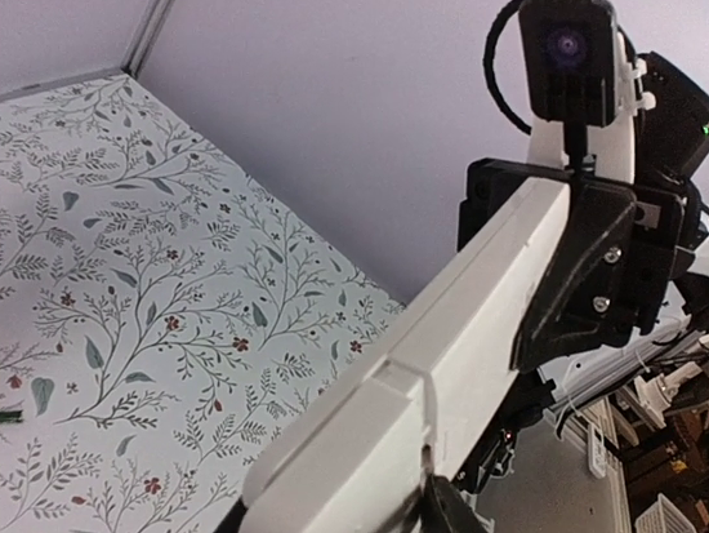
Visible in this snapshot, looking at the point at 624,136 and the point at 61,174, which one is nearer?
the point at 624,136

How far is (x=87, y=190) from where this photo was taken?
0.43 meters

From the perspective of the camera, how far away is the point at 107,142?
19.65 inches

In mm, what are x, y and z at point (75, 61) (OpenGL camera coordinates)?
(-430, 319, -536)

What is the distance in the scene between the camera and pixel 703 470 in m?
2.15

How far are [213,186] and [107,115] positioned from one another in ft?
0.63

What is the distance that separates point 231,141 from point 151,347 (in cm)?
43.3

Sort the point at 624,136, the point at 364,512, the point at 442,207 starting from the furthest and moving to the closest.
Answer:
the point at 442,207, the point at 624,136, the point at 364,512

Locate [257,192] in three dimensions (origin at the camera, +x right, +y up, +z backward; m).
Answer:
(-0.144, 0.109, -0.635)

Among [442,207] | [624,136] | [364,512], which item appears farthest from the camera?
[442,207]

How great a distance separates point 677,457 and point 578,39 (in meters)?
3.01

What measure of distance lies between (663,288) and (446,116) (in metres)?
0.49

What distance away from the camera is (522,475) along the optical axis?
1.904 feet

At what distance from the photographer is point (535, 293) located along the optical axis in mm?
121

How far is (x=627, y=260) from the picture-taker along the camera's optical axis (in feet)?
0.52

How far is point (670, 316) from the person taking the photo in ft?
1.38

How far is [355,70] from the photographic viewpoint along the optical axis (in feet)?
1.95

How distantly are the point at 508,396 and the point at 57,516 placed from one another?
463mm

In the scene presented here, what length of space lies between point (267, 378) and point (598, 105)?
38.7 centimetres

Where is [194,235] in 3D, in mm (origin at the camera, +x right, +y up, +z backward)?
(-190, 37, -497)

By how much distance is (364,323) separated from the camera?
59.0cm

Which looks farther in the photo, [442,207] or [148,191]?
[442,207]

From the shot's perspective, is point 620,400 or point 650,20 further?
point 620,400
